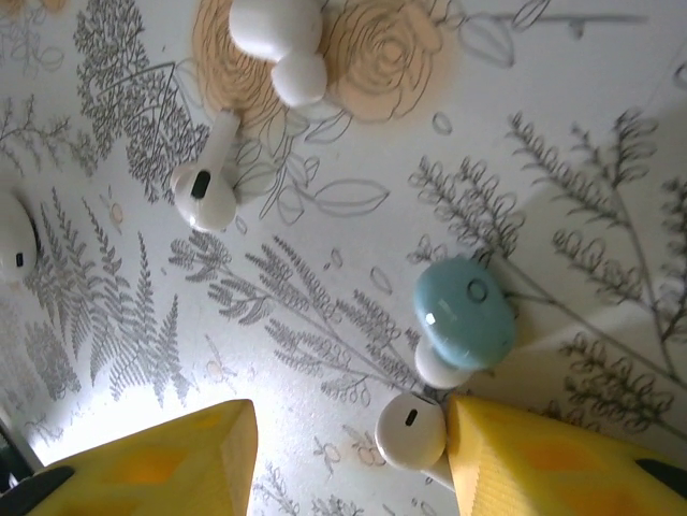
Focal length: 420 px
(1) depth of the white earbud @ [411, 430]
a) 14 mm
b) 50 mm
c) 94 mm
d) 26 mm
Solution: c
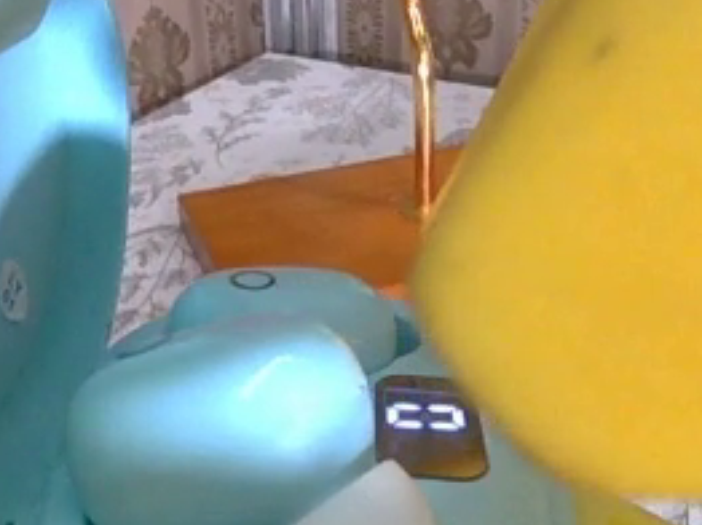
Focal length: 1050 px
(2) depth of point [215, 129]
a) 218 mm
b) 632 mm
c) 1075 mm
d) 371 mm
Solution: b
